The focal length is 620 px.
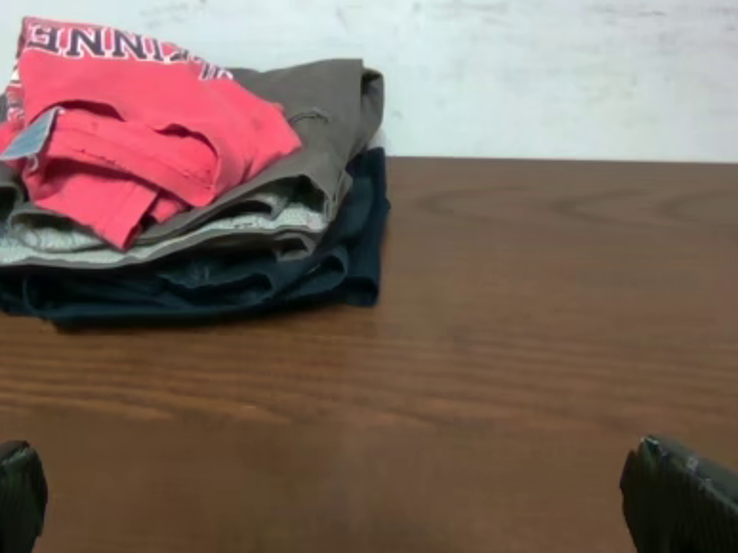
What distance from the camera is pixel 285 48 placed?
555mm

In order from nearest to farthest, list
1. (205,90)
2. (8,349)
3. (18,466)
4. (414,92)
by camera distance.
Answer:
(18,466) → (8,349) → (205,90) → (414,92)

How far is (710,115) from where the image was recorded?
0.592 meters

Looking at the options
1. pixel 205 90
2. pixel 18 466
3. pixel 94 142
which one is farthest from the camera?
pixel 205 90

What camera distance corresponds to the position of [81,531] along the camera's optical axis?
268mm

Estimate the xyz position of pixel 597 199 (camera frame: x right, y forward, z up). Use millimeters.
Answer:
(199, 549, 68)

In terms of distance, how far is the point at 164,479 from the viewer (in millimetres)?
292

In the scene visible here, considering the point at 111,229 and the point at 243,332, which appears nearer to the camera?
the point at 111,229

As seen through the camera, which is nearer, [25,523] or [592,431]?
[25,523]

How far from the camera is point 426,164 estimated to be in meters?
0.599

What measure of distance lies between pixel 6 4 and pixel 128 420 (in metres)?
0.438

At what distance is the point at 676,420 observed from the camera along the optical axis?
1.102ft

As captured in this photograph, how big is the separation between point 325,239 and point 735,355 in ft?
0.832

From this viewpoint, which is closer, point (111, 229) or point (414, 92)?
point (111, 229)

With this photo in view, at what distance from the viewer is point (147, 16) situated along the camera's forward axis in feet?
1.772

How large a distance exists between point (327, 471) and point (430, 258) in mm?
204

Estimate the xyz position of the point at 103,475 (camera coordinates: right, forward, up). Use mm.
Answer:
(-127, 293, -95)

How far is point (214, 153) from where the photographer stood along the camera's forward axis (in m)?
0.344

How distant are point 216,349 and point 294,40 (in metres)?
0.317

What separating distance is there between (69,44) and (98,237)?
0.459 feet

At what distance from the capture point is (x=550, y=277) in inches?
17.48

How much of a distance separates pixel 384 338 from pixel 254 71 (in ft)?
0.903

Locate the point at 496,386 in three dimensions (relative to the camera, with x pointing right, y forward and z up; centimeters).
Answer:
(7.1, 35.3, -6.1)
